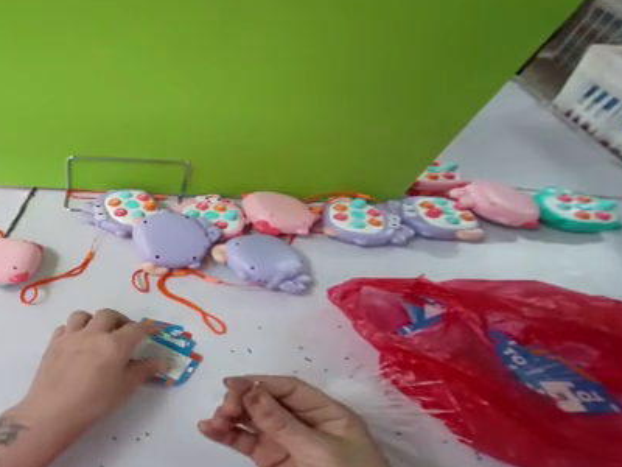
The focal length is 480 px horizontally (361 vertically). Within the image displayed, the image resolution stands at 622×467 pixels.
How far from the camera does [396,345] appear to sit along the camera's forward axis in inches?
18.61

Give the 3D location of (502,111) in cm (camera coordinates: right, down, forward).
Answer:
(30.1, -28.9, 110.2)

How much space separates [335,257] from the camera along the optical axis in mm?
607

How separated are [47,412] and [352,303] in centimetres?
29.7

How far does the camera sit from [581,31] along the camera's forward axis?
10.416 ft

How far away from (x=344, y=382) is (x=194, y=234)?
221 millimetres

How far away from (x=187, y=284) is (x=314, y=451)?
9.75 inches

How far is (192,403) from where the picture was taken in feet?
1.320

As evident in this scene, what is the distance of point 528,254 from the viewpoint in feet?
2.321

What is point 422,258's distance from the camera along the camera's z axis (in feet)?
2.108

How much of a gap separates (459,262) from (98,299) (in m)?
0.394

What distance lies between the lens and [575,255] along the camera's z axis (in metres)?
0.729

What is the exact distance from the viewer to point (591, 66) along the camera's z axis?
41.41 inches

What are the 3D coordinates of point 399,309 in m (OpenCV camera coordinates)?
(0.076, 0.098, 0.569)

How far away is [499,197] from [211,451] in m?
0.534

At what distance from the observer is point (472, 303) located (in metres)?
0.520

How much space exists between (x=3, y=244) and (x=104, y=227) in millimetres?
124

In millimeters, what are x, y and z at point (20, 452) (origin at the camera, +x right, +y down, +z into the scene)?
(-164, 182, 258)
